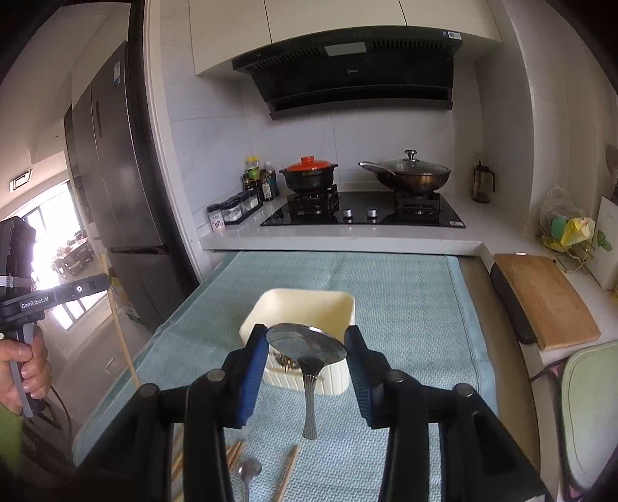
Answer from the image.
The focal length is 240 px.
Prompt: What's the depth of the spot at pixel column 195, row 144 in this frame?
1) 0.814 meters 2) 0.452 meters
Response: 1) 0.814 meters

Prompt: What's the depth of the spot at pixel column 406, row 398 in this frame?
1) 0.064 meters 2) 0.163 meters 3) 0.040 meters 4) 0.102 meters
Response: 1) 0.064 meters

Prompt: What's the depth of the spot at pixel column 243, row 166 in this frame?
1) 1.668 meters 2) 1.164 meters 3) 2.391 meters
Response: 2) 1.164 meters

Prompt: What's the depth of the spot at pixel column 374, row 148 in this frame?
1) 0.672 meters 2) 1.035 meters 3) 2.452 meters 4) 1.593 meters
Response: 2) 1.035 meters

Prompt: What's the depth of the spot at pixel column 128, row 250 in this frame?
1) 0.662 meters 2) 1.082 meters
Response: 2) 1.082 meters

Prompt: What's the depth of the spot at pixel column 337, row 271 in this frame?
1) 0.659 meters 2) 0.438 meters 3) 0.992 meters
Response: 1) 0.659 meters

